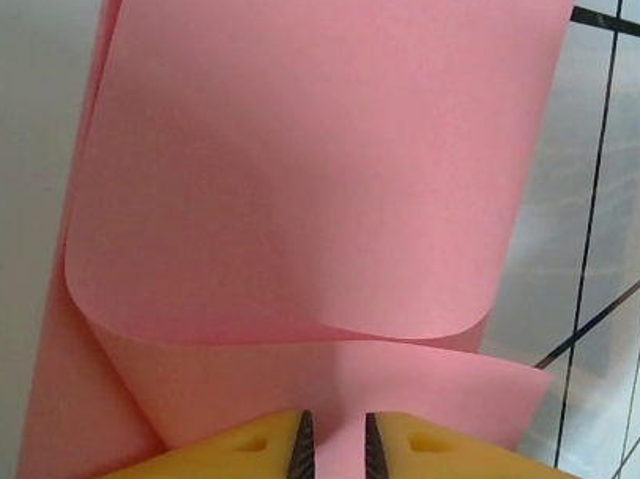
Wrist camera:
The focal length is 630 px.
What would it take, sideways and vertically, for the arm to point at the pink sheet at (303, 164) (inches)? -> 0.2 to the left / 1.5 up
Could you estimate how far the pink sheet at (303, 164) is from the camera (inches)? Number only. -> 3.5
